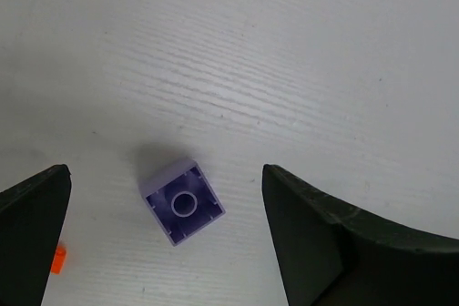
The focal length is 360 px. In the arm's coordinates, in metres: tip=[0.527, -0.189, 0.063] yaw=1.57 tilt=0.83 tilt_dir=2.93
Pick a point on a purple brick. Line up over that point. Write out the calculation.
Purple brick: at (179, 197)
Going straight down, the gripper lands at: (148, 158)
Offset right in the picture ≈ 0.013 m
Offset up in the picture ≈ -0.017 m
Picture right, in the arm's axes = (cos(yaw), sin(yaw)) = (cos(1.57), sin(1.57)) = (0.001, 1.000)
Picture up, in the arm's axes = (-sin(yaw), cos(yaw)) = (-1.000, 0.001)
Move = offset right * picture right + offset up * picture up = 0.013 * (0.001, 1.000) + (-0.017) * (-1.000, 0.001) = (0.017, 0.013) m
Goal = tip + move = (0.527, -0.189) + (0.017, 0.013) = (0.544, -0.176) m
Distance to move = sqrt(0.017^2 + 0.013^2) = 0.021 m
Already lined up (within 0.02 m)? 0.021 >= 0.02, so no
